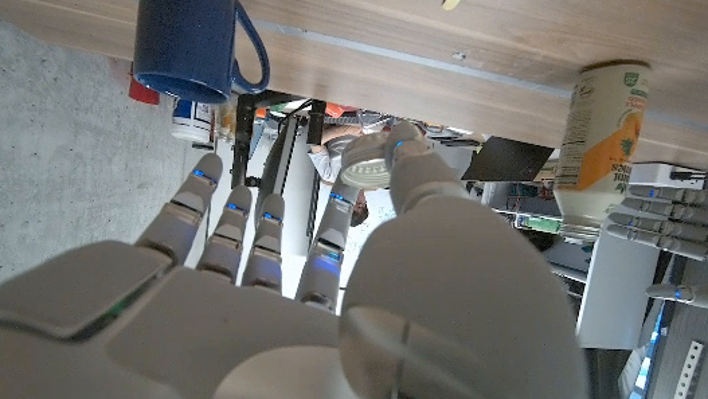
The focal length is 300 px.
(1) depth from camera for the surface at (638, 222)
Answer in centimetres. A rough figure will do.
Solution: Looks like 45 cm.
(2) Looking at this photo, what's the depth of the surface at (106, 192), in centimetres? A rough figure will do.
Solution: Maybe 76 cm.
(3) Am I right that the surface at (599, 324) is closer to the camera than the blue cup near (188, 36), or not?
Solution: No
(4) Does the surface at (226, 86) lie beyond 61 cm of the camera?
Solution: No
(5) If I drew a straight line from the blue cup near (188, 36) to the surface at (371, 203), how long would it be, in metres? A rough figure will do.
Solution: I'd say 2.10 m.
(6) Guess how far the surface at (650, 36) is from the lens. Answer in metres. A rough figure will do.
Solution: Looks like 0.31 m.
